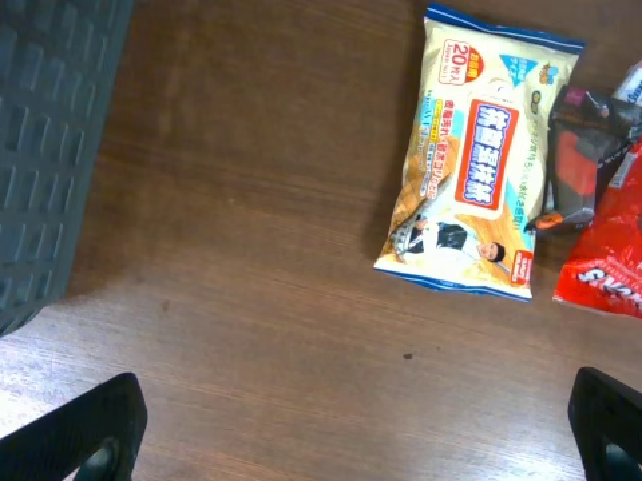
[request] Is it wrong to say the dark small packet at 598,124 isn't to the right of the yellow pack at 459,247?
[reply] yes
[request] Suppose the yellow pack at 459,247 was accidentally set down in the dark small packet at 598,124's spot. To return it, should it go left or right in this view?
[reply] left
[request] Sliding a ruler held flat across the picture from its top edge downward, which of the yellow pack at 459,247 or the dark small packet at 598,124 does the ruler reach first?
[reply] the dark small packet
